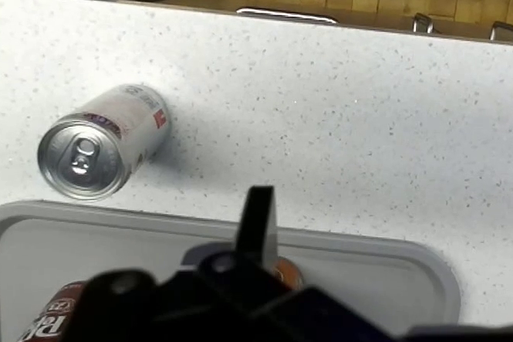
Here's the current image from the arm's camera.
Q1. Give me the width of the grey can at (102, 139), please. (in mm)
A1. 51 mm

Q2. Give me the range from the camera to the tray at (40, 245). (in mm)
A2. 477 mm

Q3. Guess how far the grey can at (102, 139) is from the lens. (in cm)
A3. 34.6 cm

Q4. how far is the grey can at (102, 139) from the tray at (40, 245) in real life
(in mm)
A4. 188 mm

